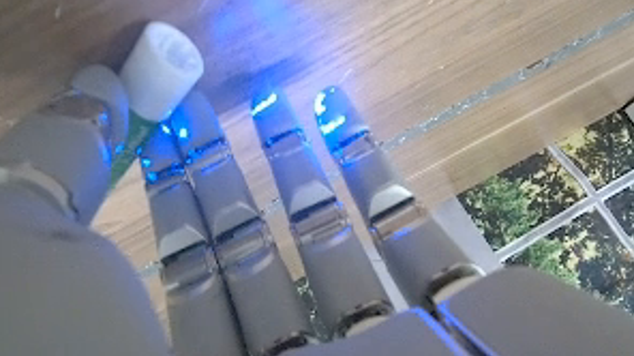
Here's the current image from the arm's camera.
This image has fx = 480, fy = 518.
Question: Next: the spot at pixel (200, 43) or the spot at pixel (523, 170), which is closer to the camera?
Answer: The spot at pixel (200, 43).

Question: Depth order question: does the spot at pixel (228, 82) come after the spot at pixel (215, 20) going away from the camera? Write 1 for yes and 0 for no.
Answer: 1

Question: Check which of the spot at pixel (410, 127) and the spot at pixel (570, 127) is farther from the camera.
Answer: The spot at pixel (570, 127).

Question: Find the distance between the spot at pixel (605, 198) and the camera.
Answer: 57.1 centimetres.

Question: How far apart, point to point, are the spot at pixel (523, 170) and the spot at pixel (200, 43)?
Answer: 51.7 centimetres.

